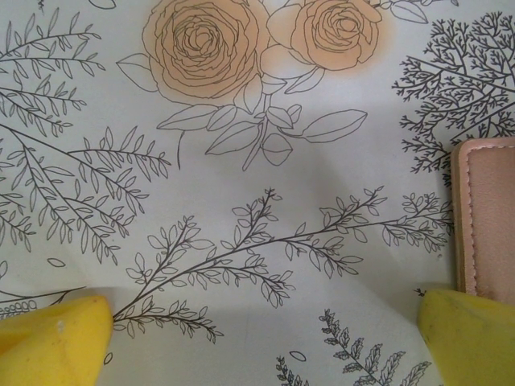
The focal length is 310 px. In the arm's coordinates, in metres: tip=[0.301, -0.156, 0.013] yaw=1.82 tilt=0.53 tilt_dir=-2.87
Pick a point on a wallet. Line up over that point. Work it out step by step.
Wallet: pixel (481, 162)
Going straight down, the gripper lands at: (266, 307)
Gap right in the picture ≈ 0.062 m
Gap up in the picture ≈ 0.041 m
Picture right, in the arm's axes = (cos(yaw), sin(yaw)) = (cos(1.82), sin(1.82)) = (-0.247, 0.969)
Picture up, in the arm's axes = (-sin(yaw), cos(yaw)) = (-0.969, -0.247)
Move = gap right * picture right + gap up * picture up = 0.062 * (-0.247, 0.969) + 0.041 * (-0.969, -0.247) = (-0.055, 0.050) m
Target = tip + move = (0.301, -0.156) + (-0.055, 0.050) = (0.246, -0.106) m
Distance to move = sqrt((-0.055)^2 + 0.050^2) = 0.074 m
Lined up to begin with (within 0.02 m)? 0.074 >= 0.02, so no
